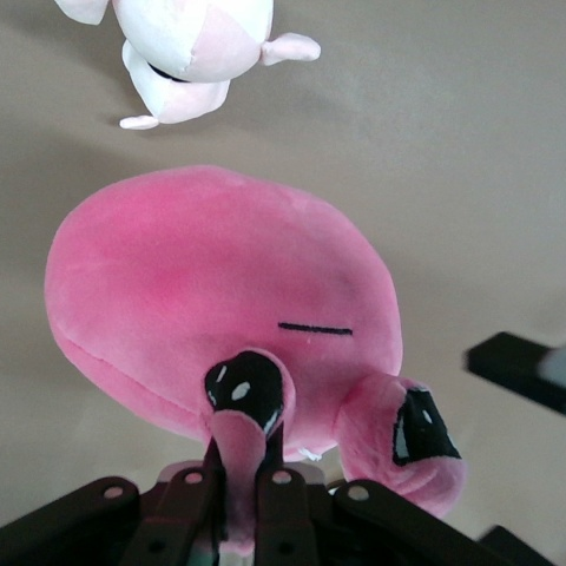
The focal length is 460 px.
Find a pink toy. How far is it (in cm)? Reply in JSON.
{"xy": [217, 297], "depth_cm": 18.3}
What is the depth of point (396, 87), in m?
0.486
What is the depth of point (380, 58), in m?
0.468
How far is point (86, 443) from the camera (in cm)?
56.9
